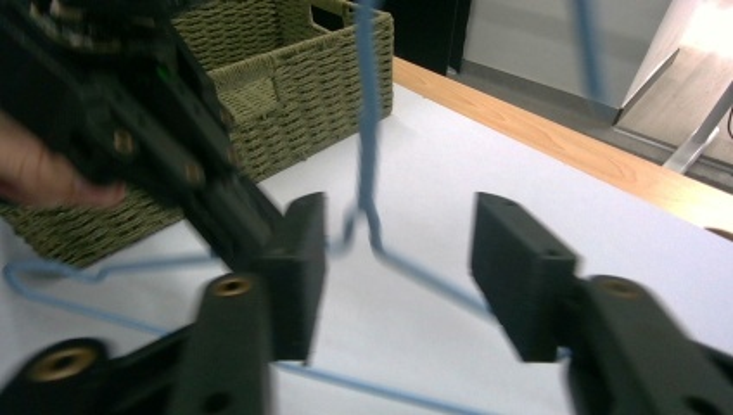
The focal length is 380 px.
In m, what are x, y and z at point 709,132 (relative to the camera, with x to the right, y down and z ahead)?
(1.216, -0.265, 1.320)

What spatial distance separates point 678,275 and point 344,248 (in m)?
0.267

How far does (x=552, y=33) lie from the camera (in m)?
1.532

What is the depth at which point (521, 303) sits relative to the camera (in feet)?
0.258

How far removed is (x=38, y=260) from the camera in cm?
32.4

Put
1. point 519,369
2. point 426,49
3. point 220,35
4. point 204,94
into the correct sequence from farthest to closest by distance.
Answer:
point 426,49, point 220,35, point 519,369, point 204,94

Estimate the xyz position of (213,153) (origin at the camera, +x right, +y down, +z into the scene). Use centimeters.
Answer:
(-6.2, -2.2, 15.2)

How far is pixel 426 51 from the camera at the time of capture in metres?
1.554

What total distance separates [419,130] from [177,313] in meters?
0.315

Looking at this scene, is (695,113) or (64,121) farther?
(695,113)

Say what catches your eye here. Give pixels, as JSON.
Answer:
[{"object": "hanger", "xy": [367, 172]}]

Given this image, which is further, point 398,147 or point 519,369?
point 398,147

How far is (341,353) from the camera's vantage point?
0.260 metres

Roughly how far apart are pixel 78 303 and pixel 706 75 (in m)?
2.503

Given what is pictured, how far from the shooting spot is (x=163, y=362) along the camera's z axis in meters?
0.062

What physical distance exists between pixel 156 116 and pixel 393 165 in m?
0.276

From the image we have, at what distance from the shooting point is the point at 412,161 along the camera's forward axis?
0.406 m

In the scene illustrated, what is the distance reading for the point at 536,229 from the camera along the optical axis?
8.3cm
